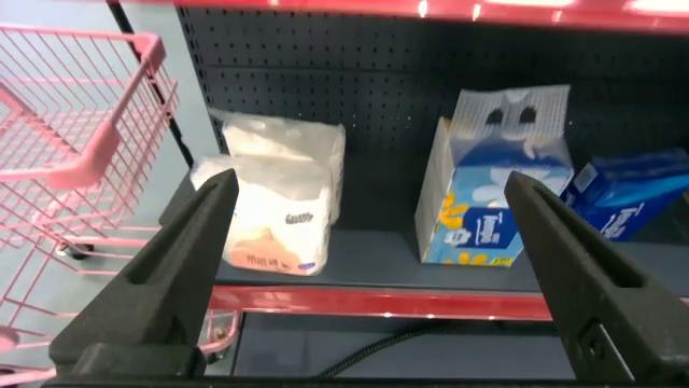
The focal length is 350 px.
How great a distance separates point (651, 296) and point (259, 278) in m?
0.477

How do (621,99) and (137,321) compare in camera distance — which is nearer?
(137,321)

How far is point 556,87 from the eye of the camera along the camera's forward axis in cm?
38.6

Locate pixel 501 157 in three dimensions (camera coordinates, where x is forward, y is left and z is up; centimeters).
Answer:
(39.4, -17.5, 4.1)

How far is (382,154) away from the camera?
684mm

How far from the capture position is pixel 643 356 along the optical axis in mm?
66

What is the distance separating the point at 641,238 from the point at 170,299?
732 mm

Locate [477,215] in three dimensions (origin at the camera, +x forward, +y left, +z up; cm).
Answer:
(44.1, -16.6, -2.6)

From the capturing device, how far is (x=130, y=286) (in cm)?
7.7

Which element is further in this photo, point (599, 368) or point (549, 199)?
point (549, 199)

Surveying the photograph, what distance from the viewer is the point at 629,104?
0.603 metres

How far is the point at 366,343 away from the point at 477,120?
641mm

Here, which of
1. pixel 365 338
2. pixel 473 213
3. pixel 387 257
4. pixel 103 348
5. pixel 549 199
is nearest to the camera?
pixel 103 348

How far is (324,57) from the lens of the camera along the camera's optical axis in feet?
1.838

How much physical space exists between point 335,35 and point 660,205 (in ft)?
1.728

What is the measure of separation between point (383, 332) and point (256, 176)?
0.607m

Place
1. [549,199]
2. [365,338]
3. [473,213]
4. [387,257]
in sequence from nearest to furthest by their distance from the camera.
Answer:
[549,199] → [473,213] → [387,257] → [365,338]

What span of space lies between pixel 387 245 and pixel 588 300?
473 mm

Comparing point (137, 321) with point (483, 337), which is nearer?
point (137, 321)

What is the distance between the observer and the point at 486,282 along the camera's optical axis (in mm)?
516

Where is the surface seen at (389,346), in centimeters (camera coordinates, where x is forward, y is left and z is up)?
(84.8, -10.8, -36.3)

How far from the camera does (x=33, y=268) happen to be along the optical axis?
3.577ft

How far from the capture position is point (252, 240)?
46.3cm
